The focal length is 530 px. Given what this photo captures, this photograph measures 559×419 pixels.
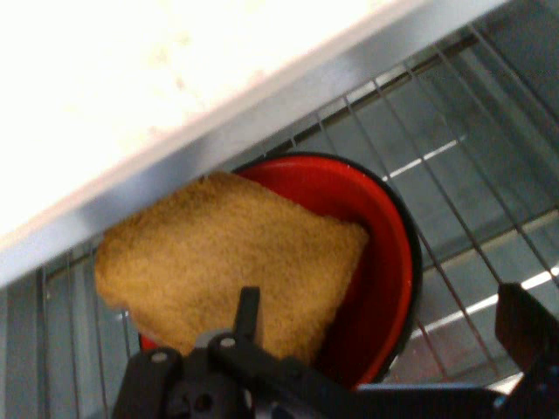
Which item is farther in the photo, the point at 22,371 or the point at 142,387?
the point at 22,371

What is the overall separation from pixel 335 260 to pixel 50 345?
0.860 feet

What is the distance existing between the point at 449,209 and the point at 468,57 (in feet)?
0.366

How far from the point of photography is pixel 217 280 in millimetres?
285

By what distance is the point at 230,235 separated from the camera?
292 millimetres

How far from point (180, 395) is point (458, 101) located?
316 millimetres

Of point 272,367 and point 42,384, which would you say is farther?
point 42,384

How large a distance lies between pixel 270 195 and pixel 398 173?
0.395ft

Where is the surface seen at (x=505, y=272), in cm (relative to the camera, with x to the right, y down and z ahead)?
(13.3, 3.8, 31.5)

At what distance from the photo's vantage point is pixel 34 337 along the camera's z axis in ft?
1.351

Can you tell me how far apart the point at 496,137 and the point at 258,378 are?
28.9cm

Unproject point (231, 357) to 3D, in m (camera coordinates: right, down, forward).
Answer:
(-0.011, 0.034, 0.122)

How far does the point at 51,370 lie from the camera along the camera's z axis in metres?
0.407

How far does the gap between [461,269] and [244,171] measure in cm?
14.6

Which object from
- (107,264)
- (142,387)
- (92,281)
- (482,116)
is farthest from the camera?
(92,281)

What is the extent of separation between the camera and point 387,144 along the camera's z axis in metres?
0.389

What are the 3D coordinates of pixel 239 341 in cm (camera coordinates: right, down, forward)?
(-1.0, 3.2, 12.9)

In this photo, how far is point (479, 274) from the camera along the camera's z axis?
322 millimetres

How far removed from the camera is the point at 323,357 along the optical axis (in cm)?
27.9

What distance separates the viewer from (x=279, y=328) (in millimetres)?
277

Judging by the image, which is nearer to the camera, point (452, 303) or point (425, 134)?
point (452, 303)

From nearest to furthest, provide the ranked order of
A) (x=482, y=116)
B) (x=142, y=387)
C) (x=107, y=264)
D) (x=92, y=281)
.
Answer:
(x=142, y=387), (x=107, y=264), (x=482, y=116), (x=92, y=281)

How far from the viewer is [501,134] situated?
34.5cm
